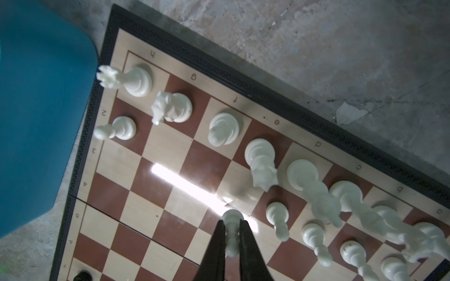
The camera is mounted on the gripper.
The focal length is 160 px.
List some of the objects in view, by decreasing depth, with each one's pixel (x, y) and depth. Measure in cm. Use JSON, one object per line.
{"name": "chessboard", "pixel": [137, 208], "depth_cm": 13.1}
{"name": "white chess knight", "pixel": [302, 175], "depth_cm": 10.1}
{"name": "white chess knight", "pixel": [418, 245], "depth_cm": 8.4}

